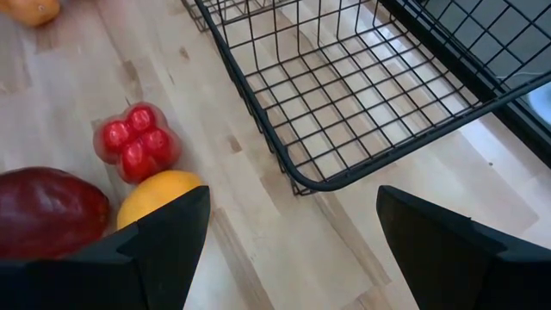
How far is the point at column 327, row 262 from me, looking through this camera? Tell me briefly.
Close to 25.1 centimeters.
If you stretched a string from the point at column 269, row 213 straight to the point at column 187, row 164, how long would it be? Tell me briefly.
Estimated: 9.8 centimeters.
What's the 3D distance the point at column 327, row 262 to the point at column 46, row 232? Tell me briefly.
Straight line: 22.5 centimeters.
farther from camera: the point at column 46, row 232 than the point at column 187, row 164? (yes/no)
No
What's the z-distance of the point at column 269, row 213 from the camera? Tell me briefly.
About 26.8 centimeters.
